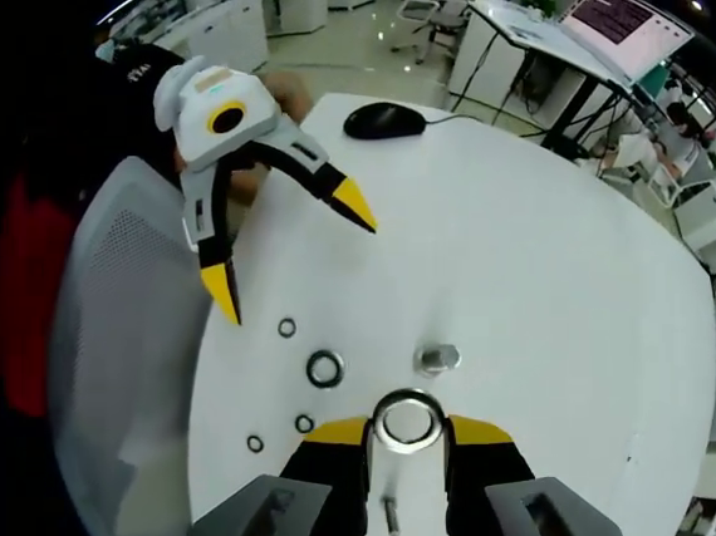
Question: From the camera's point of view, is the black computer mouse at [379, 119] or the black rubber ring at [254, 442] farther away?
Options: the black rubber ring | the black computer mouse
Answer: the black computer mouse

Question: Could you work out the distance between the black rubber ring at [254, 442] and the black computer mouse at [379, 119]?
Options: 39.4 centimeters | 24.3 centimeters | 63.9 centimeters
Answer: 39.4 centimeters

